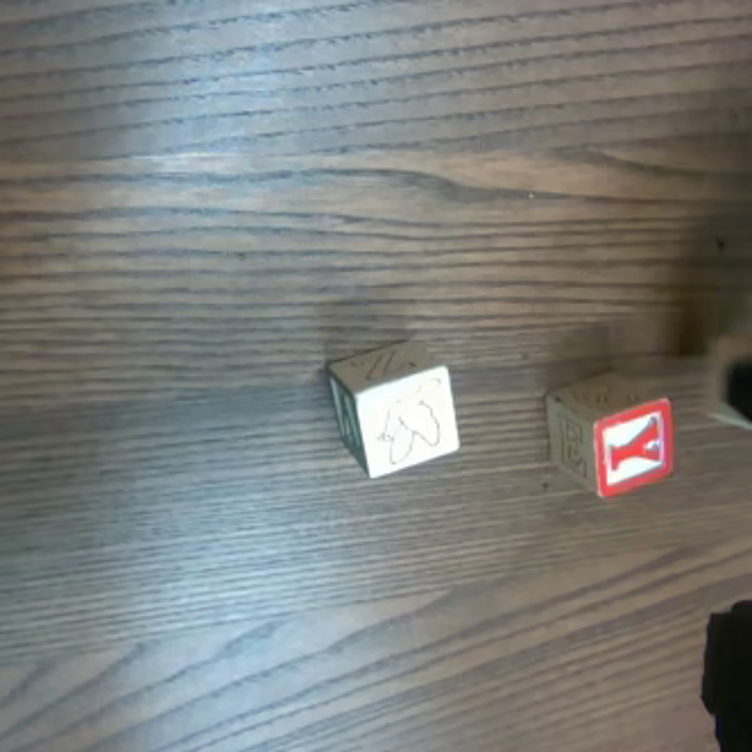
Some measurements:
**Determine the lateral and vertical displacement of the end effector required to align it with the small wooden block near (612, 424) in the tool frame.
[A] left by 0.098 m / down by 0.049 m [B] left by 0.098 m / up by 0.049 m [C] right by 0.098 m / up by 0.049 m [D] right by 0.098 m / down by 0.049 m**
[D]

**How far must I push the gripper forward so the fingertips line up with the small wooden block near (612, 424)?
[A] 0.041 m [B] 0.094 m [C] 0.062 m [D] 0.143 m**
[D]

